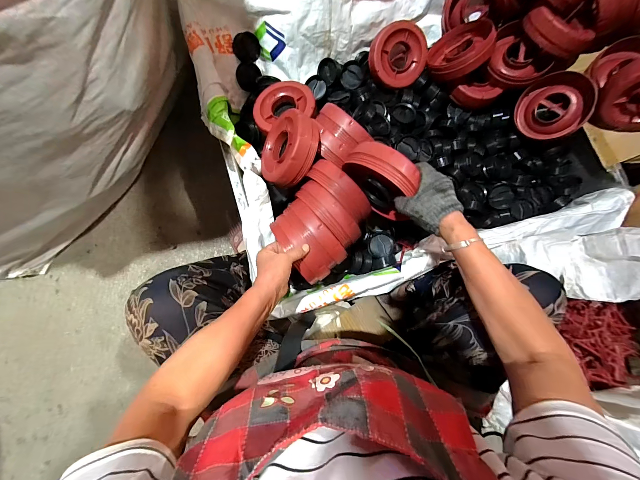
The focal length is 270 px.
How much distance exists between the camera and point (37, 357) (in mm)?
730

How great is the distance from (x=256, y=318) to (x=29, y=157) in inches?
20.35

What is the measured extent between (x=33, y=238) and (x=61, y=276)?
0.431ft

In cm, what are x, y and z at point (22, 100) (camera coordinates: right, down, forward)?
(-45.6, -21.4, 41.3)

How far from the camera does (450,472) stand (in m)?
0.185

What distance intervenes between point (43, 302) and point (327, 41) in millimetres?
1072

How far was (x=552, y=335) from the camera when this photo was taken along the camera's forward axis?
30.8cm

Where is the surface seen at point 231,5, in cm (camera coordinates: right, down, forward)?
(-22.6, -59.9, 69.0)

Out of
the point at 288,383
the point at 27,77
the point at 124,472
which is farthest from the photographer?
the point at 27,77

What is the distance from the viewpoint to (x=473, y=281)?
379 mm

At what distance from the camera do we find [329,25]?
28.60 inches

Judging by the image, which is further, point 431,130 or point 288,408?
point 431,130

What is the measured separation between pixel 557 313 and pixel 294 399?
0.402 meters

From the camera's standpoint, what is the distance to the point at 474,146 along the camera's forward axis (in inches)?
31.73

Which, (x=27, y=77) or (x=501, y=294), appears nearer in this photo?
(x=501, y=294)

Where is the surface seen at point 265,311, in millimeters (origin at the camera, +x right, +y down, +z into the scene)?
(-84, 111, 420)

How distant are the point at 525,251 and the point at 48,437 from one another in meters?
1.259

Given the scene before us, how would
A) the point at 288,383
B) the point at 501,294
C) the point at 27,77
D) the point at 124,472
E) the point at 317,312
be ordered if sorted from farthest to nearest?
1. the point at 317,312
2. the point at 27,77
3. the point at 501,294
4. the point at 288,383
5. the point at 124,472

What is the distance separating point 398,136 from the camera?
74.9 cm

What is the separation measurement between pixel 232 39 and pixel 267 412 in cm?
85.0

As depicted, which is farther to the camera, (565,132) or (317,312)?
(565,132)

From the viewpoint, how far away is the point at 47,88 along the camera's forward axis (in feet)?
1.414

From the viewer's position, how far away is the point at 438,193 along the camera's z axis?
1.351 ft
